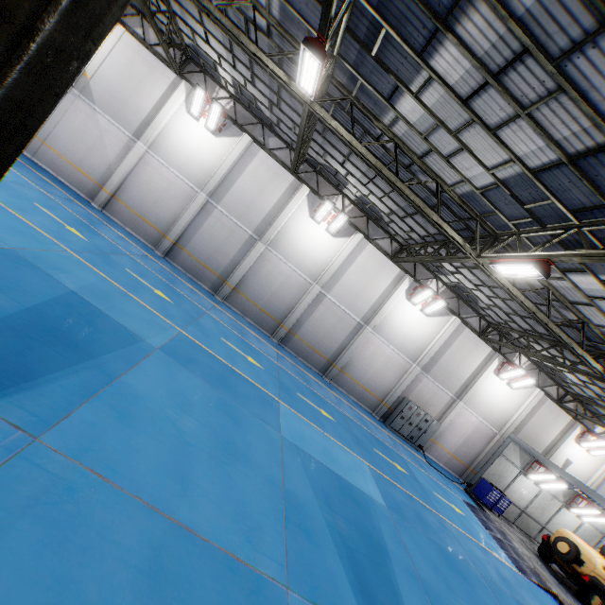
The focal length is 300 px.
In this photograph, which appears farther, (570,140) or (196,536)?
(570,140)

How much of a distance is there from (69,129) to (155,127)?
4329 millimetres

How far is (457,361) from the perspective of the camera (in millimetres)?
19203

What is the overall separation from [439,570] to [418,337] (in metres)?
12.4

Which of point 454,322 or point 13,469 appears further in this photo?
point 454,322

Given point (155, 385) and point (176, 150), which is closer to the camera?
point (155, 385)

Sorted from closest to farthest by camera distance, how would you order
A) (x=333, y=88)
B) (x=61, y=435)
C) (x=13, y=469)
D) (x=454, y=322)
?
(x=13, y=469), (x=61, y=435), (x=333, y=88), (x=454, y=322)

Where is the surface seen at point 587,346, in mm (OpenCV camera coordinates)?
(12086, 1864, 12828)

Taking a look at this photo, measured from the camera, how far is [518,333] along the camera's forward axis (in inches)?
661

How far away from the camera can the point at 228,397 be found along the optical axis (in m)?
8.09

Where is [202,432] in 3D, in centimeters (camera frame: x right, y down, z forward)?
(-201, 263, 611)

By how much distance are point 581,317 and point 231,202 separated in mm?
16388

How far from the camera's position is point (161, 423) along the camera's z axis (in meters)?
5.52

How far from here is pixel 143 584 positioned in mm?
3242

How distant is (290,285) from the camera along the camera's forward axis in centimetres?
1755

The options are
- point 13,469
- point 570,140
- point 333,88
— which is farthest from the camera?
point 333,88

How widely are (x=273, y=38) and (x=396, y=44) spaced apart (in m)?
4.91

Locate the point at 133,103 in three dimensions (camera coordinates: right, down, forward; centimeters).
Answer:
(-868, -1024, 1556)

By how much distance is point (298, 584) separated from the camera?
4.57m

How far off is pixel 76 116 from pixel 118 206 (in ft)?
15.5

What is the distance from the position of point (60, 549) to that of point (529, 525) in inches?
1017

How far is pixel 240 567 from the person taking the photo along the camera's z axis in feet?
13.7

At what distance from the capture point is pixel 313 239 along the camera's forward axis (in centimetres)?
1734
